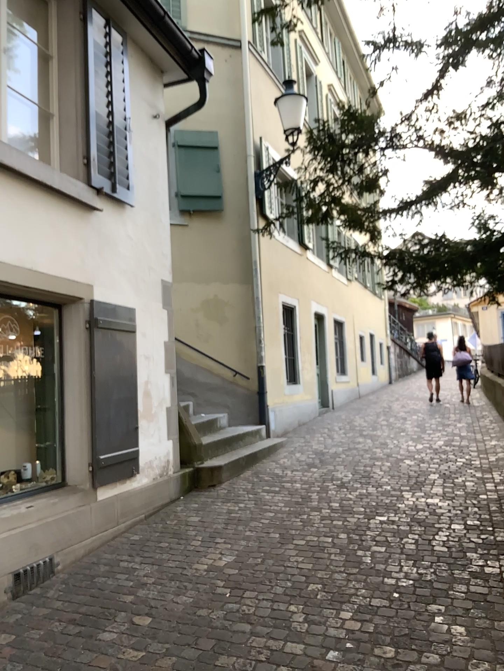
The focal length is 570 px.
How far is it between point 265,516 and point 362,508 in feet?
2.79

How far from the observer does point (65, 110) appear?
14.8ft

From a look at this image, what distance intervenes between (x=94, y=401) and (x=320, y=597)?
7.18 feet

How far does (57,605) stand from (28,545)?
0.44 m

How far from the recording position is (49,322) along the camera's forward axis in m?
4.25

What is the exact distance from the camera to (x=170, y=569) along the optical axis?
378cm

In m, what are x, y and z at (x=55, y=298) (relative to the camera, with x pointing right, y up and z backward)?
(-1.49, 0.26, -4.25)

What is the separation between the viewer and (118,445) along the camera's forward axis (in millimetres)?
4539

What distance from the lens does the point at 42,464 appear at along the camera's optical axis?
14.1ft

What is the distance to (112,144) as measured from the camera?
4.75 meters

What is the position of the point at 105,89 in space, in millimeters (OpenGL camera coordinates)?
(-1243, 2056, -4750)

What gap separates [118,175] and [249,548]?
3.18 m

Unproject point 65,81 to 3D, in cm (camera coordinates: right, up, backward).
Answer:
(-150, 202, -452)

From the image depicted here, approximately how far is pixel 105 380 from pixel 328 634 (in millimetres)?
2503

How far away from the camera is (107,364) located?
4.51 meters

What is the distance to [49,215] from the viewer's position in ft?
13.3

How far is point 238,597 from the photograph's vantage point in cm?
334
